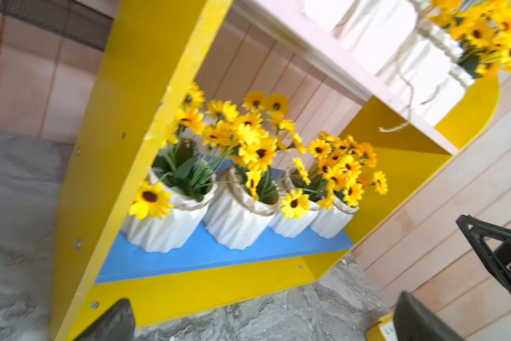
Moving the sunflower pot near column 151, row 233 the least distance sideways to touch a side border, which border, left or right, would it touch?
Left
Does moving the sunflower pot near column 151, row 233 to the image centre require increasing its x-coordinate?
Yes
